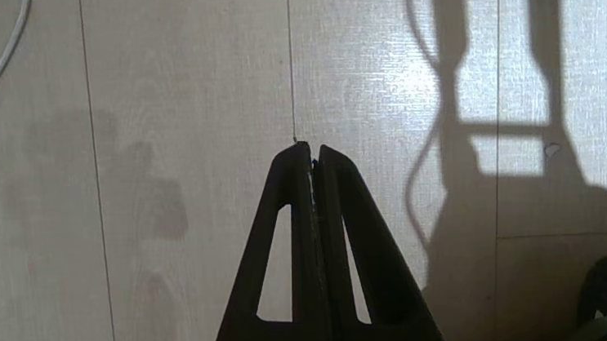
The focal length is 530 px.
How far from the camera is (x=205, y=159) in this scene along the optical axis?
51.7cm

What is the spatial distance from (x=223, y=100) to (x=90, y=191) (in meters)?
0.161

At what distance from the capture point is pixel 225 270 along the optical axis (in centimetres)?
53.4

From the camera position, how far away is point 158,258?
0.526 m

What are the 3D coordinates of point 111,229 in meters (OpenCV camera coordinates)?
(-0.193, 0.059, 0.520)

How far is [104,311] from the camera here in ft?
1.742

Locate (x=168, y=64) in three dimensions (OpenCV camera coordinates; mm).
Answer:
(-129, -102, 503)

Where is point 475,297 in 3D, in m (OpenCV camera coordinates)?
(0.175, 0.130, 0.551)

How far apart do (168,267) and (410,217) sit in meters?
0.248

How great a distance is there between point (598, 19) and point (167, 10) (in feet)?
1.329

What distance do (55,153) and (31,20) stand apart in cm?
12.8

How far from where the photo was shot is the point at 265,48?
50.7 centimetres

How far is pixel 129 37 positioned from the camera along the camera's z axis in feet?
1.633

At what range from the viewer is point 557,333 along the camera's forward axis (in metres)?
0.561

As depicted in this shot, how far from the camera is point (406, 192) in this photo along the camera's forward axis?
0.533 metres

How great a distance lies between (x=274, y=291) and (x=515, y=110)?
29.3 centimetres

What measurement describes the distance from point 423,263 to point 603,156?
0.203m

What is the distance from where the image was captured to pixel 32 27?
49.1cm
